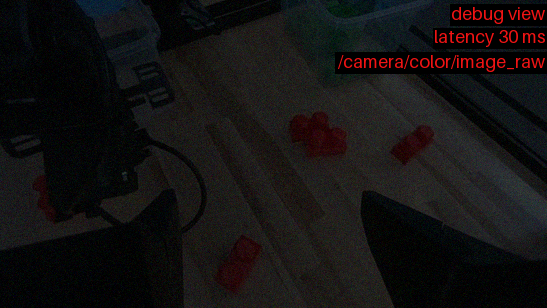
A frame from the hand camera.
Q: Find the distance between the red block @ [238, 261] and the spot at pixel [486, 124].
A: 45.8 centimeters
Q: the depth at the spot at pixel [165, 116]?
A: 48.0 centimeters
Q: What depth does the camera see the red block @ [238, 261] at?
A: 33.4 centimeters
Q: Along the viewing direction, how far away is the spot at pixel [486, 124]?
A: 46.6 centimeters
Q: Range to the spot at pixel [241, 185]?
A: 41.5 centimeters
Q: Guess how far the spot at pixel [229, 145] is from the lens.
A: 45.2 centimeters
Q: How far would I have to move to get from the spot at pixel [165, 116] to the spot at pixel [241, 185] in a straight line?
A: 19.1 centimeters
